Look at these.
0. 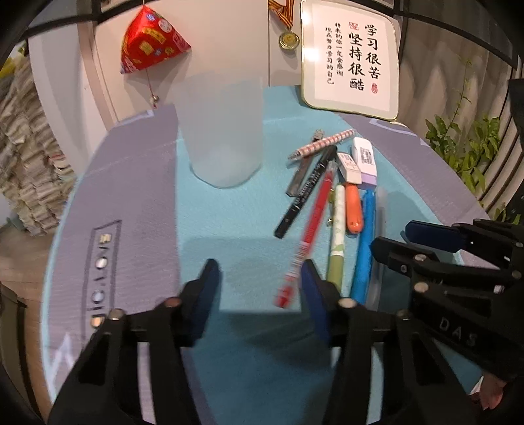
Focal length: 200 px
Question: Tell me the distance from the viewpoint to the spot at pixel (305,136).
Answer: 24.3 cm.

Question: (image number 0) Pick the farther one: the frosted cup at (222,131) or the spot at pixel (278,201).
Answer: The spot at pixel (278,201).

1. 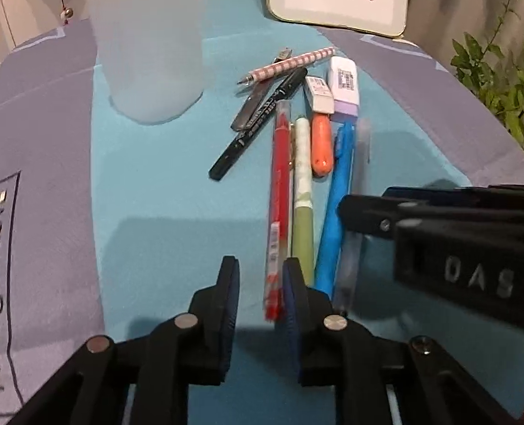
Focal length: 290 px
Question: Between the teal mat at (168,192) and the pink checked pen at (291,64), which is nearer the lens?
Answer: The teal mat.

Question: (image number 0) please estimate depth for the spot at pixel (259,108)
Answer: 15.3 cm.

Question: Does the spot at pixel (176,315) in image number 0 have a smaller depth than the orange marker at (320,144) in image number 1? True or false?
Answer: True.

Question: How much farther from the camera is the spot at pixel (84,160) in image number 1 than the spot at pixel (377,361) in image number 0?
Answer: 7.9 cm.

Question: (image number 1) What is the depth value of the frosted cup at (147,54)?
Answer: 14.4 cm.

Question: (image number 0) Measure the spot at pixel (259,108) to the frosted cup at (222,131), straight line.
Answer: 4.1 cm.

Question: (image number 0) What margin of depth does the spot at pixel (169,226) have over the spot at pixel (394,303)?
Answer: 4.7 cm.

